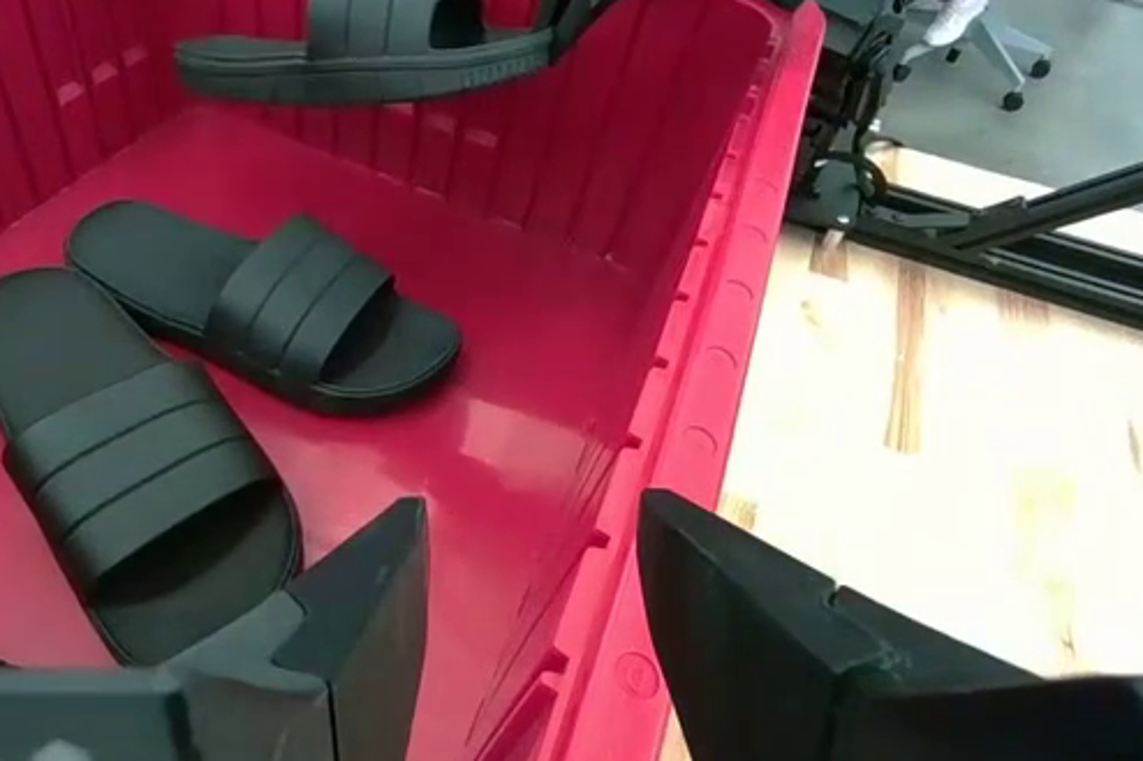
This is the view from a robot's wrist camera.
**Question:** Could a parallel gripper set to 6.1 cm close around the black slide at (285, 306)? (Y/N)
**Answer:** N

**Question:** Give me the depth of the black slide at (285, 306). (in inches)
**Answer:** It's roughly 15.7 in from the lens.

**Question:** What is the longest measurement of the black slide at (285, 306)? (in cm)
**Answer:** I'd guess 23.5 cm.

